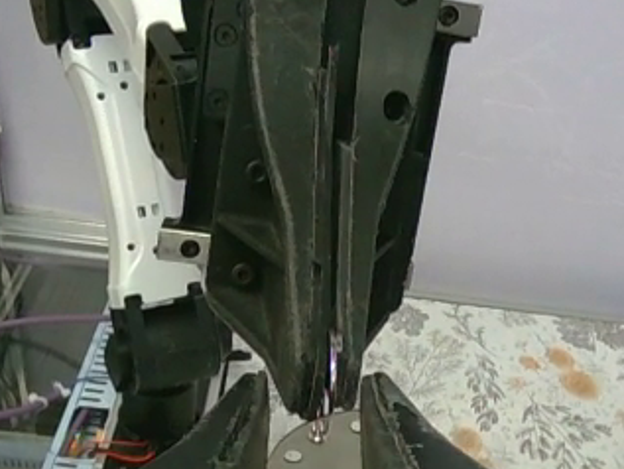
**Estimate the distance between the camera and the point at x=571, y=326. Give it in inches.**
Estimated at 34in.

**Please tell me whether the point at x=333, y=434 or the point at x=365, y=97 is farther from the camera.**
The point at x=333, y=434 is more distant.

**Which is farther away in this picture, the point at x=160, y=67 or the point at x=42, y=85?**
The point at x=42, y=85 is further.

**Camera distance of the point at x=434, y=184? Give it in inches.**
34in.

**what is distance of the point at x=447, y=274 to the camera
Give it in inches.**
Roughly 37in.

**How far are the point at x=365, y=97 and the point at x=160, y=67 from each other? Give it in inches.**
Roughly 7in in a straight line.

